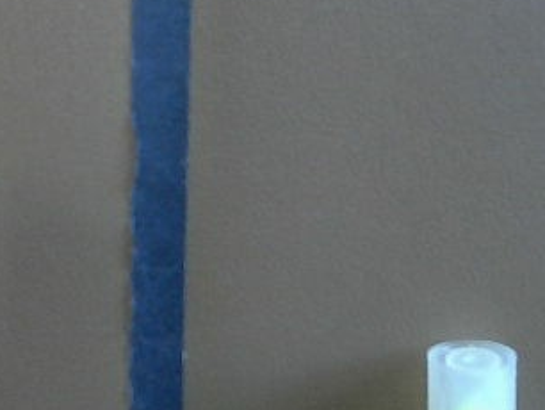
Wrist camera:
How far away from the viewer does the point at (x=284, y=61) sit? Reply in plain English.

Seen from the camera, the point at (x=284, y=61) lies at a depth of 14.3 cm.

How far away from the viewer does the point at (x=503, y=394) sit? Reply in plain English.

Seen from the camera, the point at (x=503, y=394) lies at a depth of 14.4 cm.

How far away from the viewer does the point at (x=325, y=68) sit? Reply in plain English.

Seen from the camera, the point at (x=325, y=68) lies at a depth of 14.2 cm.

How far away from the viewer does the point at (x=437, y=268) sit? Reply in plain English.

Seen from the camera, the point at (x=437, y=268) lies at a depth of 14.8 cm.

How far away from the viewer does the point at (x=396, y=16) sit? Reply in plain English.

Seen from the camera, the point at (x=396, y=16) lies at a depth of 14.0 cm.

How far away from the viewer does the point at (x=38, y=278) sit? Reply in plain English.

Seen from the camera, the point at (x=38, y=278) lies at a depth of 15.4 cm.

